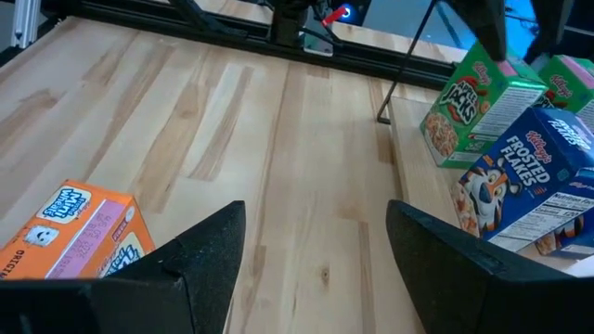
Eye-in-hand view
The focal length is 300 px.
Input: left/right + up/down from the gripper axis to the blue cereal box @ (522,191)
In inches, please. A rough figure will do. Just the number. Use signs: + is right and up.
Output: (7, -2)
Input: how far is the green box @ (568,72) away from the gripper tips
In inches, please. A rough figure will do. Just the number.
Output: 14
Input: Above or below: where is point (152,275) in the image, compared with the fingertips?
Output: below
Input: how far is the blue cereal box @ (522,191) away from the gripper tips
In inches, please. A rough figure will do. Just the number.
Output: 8
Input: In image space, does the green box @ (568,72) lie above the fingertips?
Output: yes
